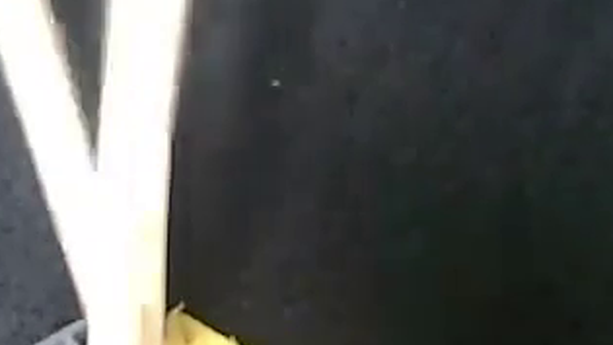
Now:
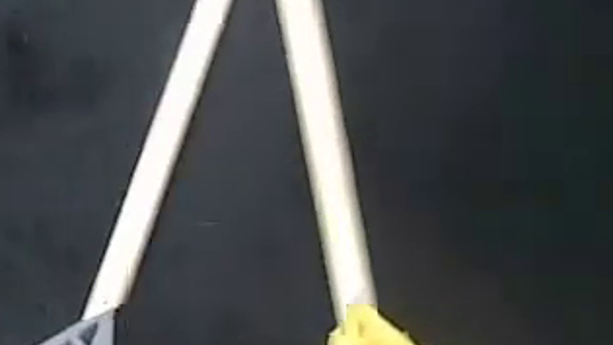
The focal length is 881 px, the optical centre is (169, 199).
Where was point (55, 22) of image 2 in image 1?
out of view
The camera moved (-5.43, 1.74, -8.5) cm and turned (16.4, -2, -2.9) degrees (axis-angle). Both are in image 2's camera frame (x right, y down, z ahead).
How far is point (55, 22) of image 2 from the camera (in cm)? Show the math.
Same point in image 1: out of view, so can't triangulate
Estimated depth ~ 19.3 cm
